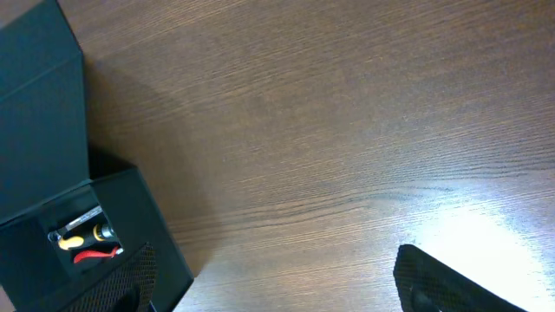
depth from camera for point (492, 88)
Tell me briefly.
302 millimetres or so.

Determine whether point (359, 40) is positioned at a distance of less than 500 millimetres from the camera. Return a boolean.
true

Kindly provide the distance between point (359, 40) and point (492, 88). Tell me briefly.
153 millimetres

